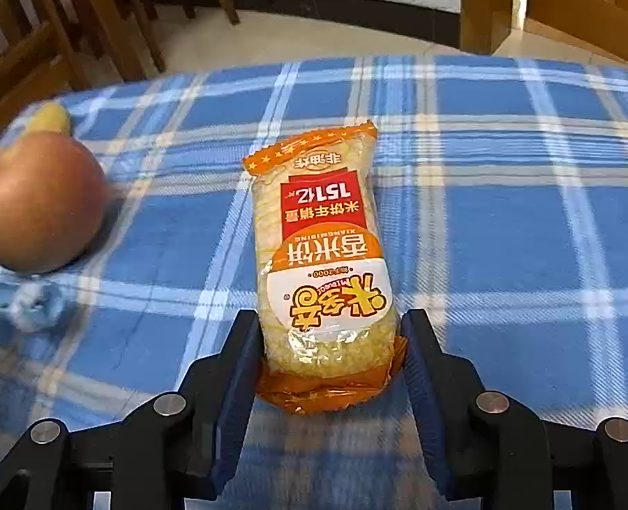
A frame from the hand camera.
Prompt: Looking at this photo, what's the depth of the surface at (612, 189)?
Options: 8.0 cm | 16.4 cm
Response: 16.4 cm

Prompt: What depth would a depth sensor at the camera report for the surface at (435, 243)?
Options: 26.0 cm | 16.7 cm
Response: 16.7 cm

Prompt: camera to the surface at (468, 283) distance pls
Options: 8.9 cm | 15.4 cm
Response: 15.4 cm

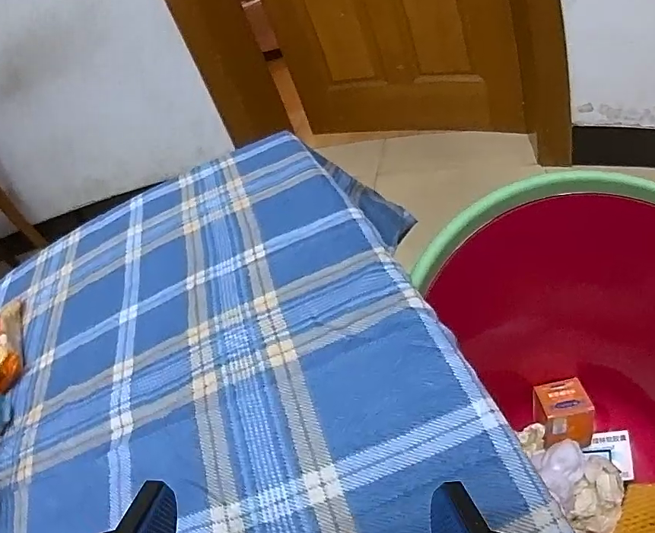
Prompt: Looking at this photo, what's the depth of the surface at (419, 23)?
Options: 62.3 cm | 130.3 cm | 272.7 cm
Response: 130.3 cm

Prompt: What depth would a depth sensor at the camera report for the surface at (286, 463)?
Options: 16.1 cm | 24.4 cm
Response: 16.1 cm

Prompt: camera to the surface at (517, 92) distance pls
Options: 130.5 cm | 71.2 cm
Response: 130.5 cm

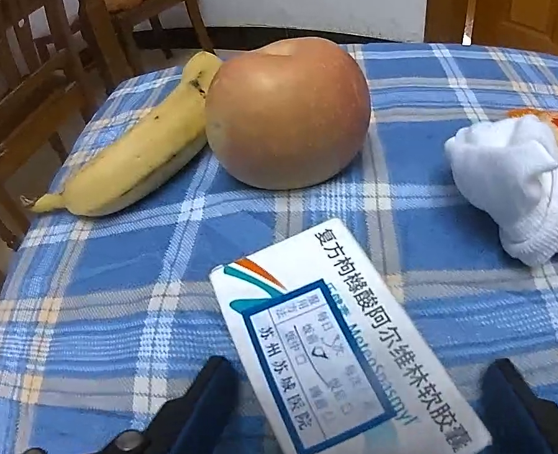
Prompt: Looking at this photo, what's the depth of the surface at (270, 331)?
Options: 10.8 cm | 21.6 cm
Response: 10.8 cm

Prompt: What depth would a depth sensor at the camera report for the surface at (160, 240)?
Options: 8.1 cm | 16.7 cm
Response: 16.7 cm

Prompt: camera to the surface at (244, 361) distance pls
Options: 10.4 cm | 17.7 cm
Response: 10.4 cm

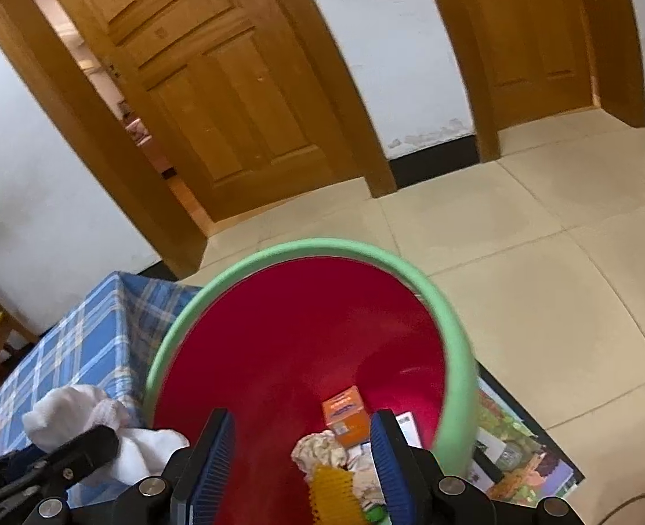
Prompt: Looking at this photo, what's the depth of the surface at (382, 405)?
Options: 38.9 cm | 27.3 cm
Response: 38.9 cm

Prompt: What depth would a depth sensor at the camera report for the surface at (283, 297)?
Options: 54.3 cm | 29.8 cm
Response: 29.8 cm

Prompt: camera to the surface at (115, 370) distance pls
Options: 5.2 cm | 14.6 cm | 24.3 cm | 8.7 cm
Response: 24.3 cm

